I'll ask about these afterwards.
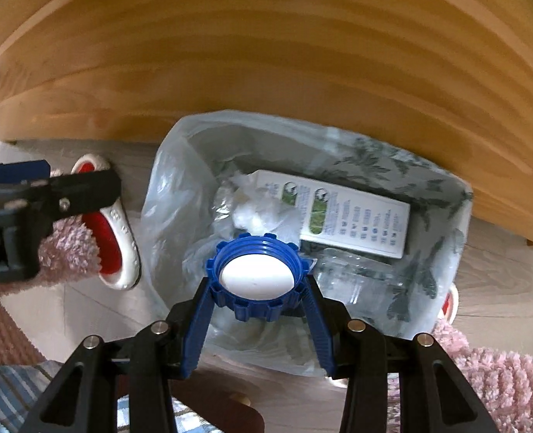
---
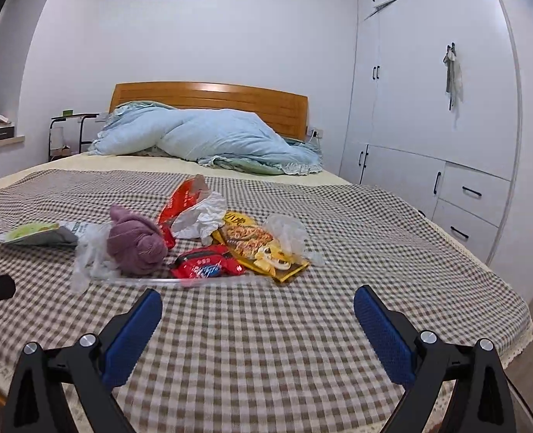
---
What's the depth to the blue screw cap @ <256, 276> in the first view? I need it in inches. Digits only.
4.9
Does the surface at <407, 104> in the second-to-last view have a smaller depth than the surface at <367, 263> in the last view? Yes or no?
Yes.
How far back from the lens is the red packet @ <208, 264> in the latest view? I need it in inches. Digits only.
11.8
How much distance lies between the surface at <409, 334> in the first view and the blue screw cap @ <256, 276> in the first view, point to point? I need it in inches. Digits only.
6.7
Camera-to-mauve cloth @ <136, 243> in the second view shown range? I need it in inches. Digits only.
9.9
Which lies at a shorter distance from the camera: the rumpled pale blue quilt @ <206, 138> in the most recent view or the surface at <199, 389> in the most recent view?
surface at <199, 389> in the most recent view
